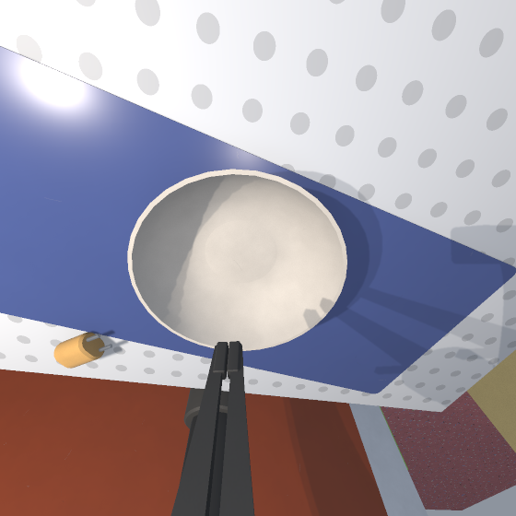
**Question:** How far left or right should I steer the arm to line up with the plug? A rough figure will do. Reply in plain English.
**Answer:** The lateral offset of the plug from the gripper fingertips is 0.17 m left.

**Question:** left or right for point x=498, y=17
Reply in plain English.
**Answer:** Horizontally, point x=498, y=17 is offset from the gripper to the right.

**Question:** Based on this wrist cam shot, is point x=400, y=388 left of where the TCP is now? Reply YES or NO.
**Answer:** NO.

